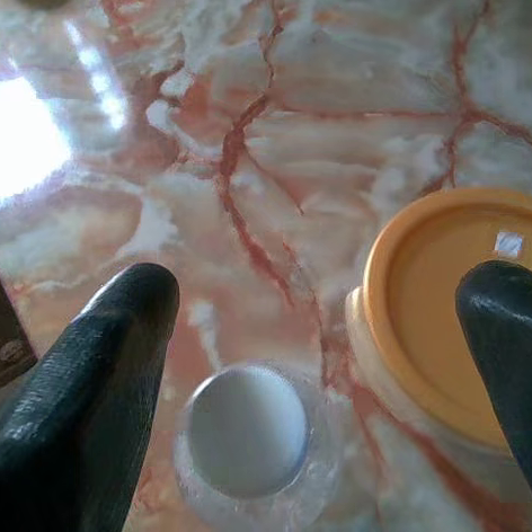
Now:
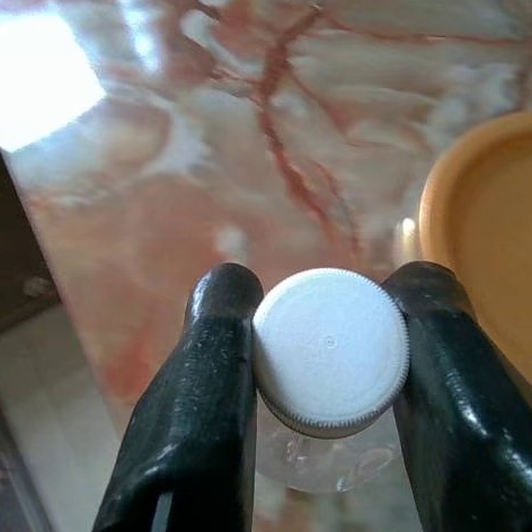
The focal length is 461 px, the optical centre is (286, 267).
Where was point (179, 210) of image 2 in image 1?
hidden
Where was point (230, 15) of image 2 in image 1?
[190, 103]
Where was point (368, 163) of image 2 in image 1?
[320, 232]
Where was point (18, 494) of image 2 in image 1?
out of view
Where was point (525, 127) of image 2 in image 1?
[446, 203]
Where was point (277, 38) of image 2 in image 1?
[233, 122]
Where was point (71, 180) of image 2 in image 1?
[51, 267]
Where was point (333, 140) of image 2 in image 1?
[288, 213]
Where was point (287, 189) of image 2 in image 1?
[250, 261]
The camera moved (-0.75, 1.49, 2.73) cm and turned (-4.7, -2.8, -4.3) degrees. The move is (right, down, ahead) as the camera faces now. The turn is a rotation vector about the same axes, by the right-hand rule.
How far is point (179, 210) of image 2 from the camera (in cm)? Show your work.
Match in image 1: hidden, so can't triangulate
Estimated depth ≈ 24.3 cm
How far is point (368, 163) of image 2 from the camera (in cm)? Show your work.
Match in image 1: (320, 232)
Lens distortion: small
Without the rotation = (320, 232) rotated by (4.7, 2.8, 4.3) degrees = (347, 197)
Shift in y = 197 - 163 = 34 px
Pixels from centre = 197 - 267 = -70 px
Depth = (focal length · move down - pixels from centre · move ahead) / shift = (461 · 1.49 - (-70) · 2.73) / 34 = (686.89 - (-191.1)) / 34 = 877.99 / 34 = 25.8 cm
